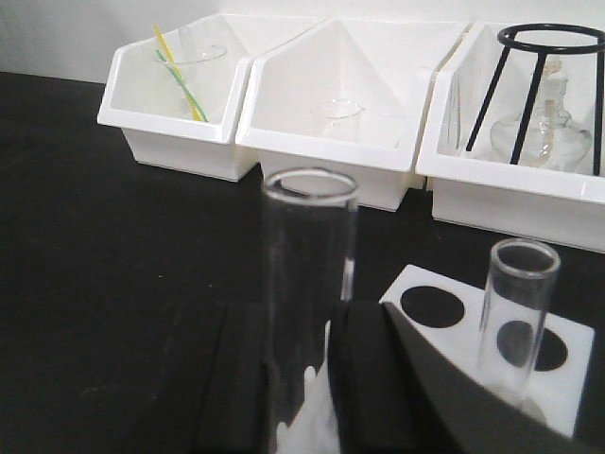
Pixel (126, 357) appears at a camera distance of 11.3 in.
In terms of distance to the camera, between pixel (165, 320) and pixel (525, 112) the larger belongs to pixel (525, 112).
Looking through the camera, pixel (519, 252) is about 4.8 in away.
